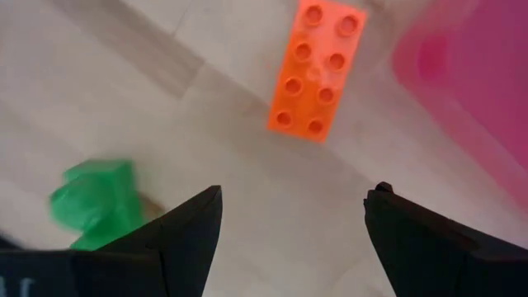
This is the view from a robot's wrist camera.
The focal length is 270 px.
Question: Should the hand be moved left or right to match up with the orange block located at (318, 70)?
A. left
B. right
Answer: B. right

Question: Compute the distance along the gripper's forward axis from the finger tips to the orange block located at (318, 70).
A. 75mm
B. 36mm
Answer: B. 36mm

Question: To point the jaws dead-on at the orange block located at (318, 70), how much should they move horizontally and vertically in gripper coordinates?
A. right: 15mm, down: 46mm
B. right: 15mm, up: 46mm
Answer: B. right: 15mm, up: 46mm

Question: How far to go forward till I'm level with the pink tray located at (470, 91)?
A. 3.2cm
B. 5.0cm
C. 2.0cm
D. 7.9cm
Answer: B. 5.0cm

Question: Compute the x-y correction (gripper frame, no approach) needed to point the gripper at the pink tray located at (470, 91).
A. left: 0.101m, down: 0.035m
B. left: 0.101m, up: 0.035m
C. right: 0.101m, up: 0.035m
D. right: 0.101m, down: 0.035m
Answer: C. right: 0.101m, up: 0.035m

